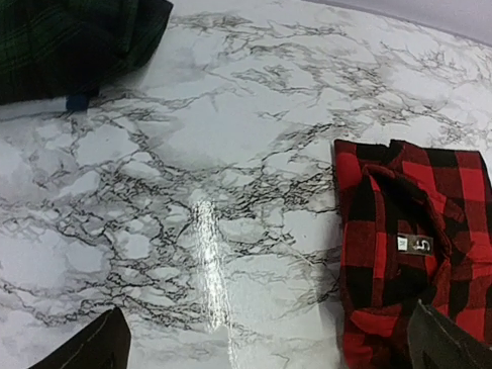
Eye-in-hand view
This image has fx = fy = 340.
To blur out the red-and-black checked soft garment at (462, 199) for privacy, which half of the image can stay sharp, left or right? left
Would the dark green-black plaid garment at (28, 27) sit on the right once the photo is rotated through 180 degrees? yes
